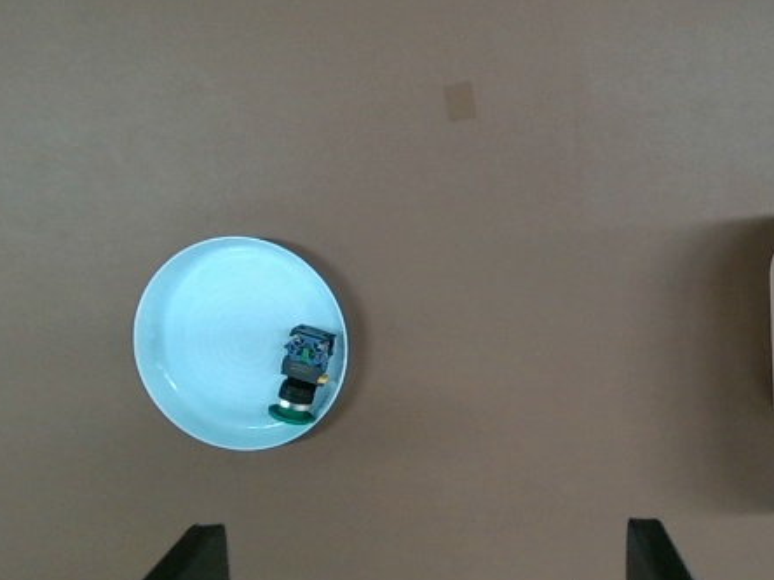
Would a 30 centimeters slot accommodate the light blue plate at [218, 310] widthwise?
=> yes
